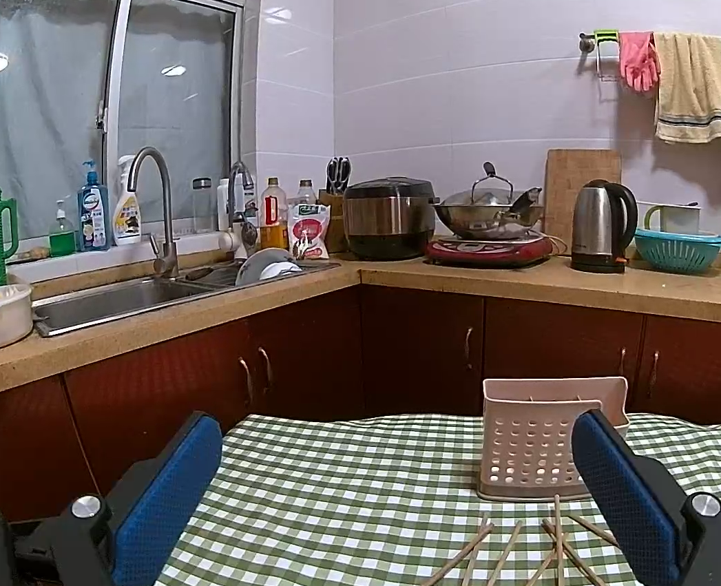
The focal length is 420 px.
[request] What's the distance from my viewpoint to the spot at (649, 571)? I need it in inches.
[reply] 2.3 inches
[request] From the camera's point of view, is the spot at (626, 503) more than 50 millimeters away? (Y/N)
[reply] Y
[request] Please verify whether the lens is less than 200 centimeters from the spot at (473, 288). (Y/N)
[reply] Y
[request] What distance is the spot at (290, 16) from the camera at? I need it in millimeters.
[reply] 1530 millimeters
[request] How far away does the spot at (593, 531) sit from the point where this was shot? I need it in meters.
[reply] 0.379 meters
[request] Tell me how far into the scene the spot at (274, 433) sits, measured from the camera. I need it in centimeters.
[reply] 67.9 centimeters
